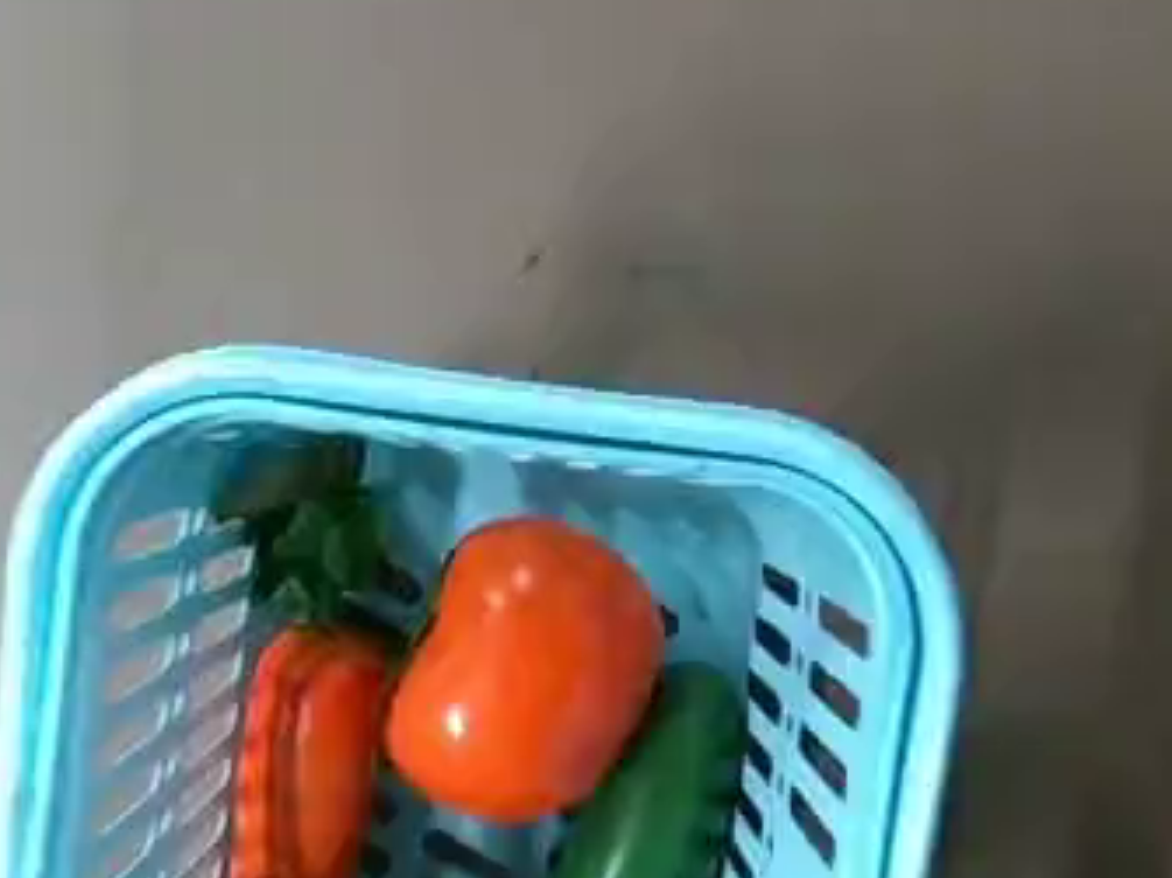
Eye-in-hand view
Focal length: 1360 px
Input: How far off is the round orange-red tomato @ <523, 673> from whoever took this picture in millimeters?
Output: 358 mm
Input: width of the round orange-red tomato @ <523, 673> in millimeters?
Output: 65 mm
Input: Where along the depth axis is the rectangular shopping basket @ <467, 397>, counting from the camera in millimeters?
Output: 275 mm
